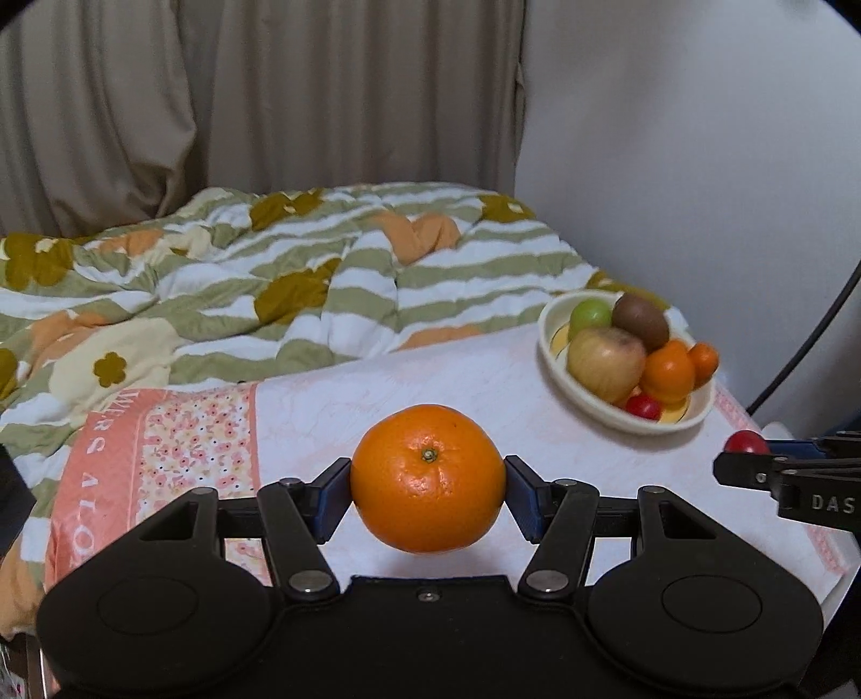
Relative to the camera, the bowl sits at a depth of 39.6 centimeters.
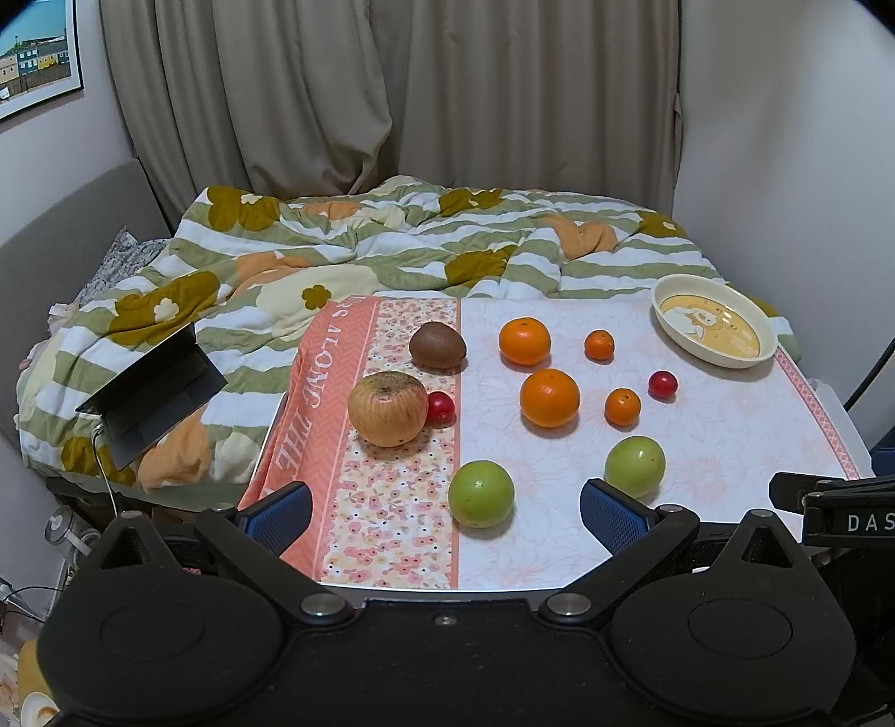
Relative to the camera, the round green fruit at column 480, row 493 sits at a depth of 30.0 centimeters.
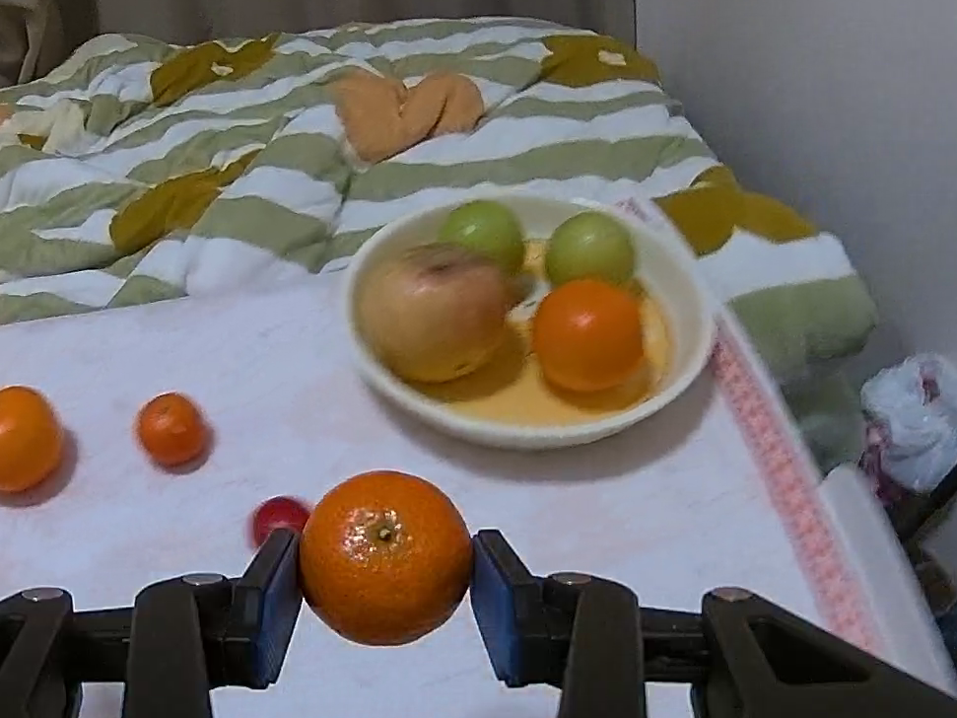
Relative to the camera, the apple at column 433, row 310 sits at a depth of 33.3 centimeters.
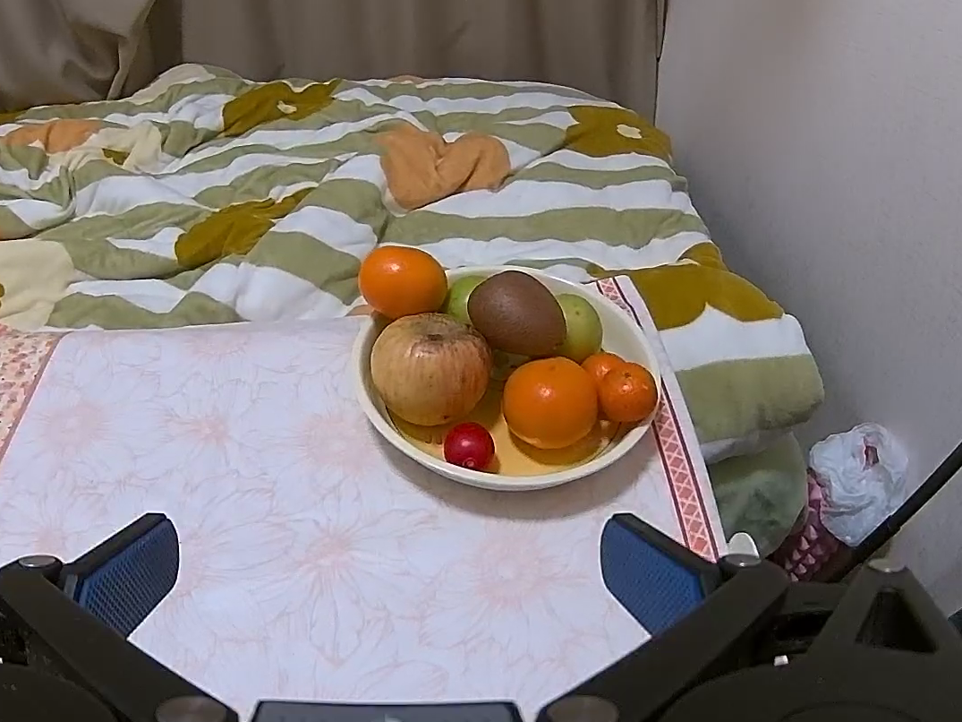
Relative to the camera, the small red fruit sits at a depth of 37.8 centimeters.
